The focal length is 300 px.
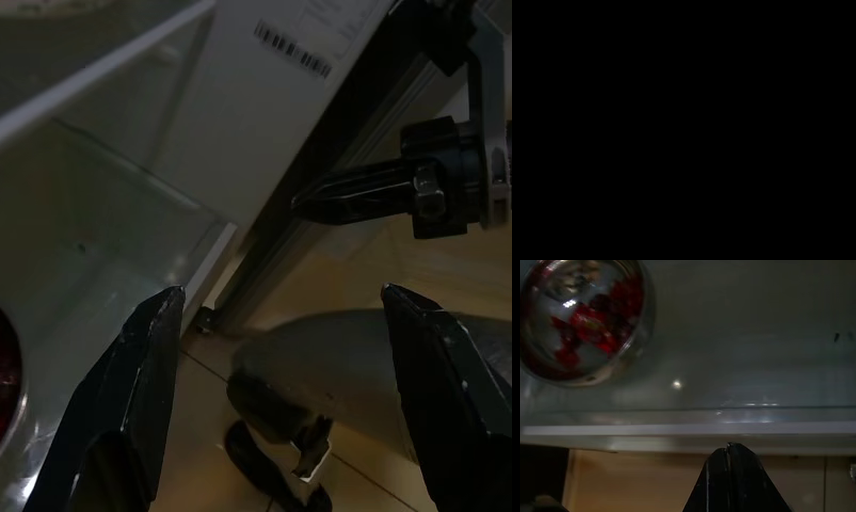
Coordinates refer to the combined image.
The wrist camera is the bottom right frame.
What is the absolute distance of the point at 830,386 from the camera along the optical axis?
326mm

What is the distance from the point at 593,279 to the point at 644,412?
169 mm

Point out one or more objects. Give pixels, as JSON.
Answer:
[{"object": "glass shelf", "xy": [778, 340]}]

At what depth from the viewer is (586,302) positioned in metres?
0.37

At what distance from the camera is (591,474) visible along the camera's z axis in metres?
0.76

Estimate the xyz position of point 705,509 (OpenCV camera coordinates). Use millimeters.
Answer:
(4, 30, 72)

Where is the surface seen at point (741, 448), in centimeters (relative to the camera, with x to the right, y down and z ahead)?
(1.7, 2.0, 9.5)

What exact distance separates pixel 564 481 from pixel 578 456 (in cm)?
7.4

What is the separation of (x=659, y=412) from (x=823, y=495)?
0.40 m

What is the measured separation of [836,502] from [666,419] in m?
0.41

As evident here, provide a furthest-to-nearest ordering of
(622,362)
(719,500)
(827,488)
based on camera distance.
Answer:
(827,488) → (622,362) → (719,500)

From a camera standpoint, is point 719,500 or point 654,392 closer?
point 719,500

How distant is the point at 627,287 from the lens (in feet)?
1.18

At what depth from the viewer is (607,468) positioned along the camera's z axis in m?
0.75

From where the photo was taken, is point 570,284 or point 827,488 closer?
point 570,284

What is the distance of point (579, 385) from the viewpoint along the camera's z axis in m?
0.33

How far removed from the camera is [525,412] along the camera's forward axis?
17.12 inches

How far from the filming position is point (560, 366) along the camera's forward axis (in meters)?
0.36
